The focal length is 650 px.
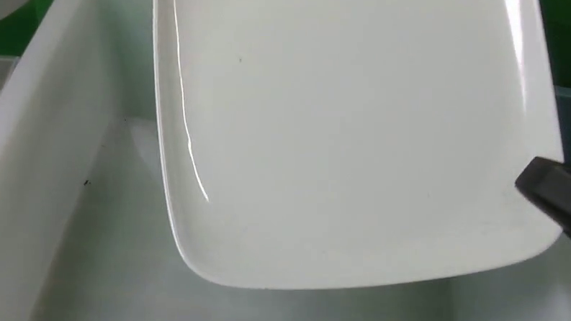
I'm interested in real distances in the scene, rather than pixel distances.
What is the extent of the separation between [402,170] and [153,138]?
29.3 centimetres

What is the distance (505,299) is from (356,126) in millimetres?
176

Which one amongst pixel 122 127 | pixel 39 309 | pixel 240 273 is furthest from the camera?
pixel 122 127

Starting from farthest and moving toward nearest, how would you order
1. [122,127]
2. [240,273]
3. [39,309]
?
[122,127], [39,309], [240,273]

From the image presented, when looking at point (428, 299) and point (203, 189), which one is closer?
point (203, 189)

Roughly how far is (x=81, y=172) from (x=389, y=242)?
0.962 ft

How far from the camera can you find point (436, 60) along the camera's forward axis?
17.22 inches

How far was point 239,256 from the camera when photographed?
38.0 cm

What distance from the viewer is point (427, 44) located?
43.9 centimetres

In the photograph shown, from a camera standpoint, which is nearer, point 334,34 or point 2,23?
point 334,34

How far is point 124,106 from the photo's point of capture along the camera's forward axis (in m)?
0.633

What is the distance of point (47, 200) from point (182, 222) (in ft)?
0.526

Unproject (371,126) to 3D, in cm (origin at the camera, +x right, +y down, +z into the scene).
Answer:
(5.6, -2.2, 42.4)

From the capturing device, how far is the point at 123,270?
1.721ft

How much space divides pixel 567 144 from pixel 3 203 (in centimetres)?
54.0

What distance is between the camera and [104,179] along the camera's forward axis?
0.585m

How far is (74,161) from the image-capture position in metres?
0.541

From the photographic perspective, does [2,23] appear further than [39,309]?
Yes

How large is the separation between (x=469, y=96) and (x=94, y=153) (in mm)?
336

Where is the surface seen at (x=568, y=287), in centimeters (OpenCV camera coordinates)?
(18.1, 8.2, 41.4)

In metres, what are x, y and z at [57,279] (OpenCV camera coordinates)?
(-0.180, 0.094, 0.510)

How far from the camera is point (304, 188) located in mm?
407

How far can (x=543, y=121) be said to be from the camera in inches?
16.44
